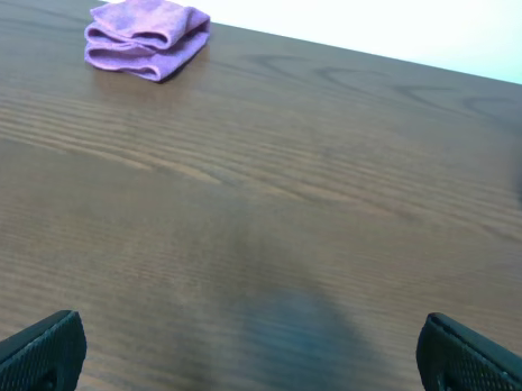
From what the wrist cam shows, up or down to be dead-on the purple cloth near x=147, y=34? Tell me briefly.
The answer is up.
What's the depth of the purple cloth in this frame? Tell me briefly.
It's roughly 404 millimeters from the lens.
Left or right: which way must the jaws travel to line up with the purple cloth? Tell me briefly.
The purple cloth? left.
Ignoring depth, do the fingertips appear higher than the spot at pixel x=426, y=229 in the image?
No.
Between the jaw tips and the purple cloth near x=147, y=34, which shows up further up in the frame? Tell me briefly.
The purple cloth near x=147, y=34 is further up in the frame.
